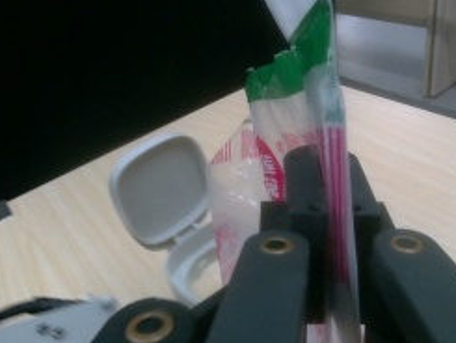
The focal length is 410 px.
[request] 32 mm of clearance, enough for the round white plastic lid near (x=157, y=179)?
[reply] no
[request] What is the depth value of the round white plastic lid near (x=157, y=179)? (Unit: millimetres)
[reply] ~293 mm
